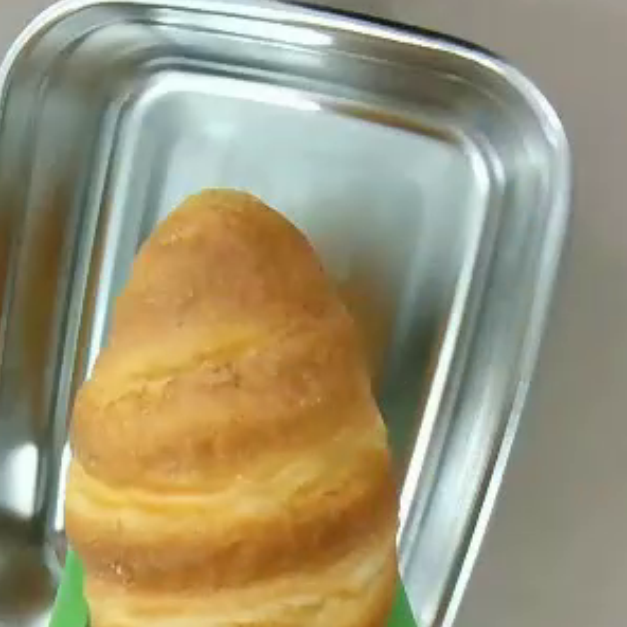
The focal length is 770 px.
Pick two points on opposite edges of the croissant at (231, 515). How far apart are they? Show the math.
Actual size ≈ 5.0 cm
Edge pixels: (66, 515), (397, 515)
Size in pixels = 397 − 66 = 331 px
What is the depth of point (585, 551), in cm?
20.4
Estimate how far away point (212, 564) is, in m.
0.101
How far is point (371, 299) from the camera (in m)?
0.196
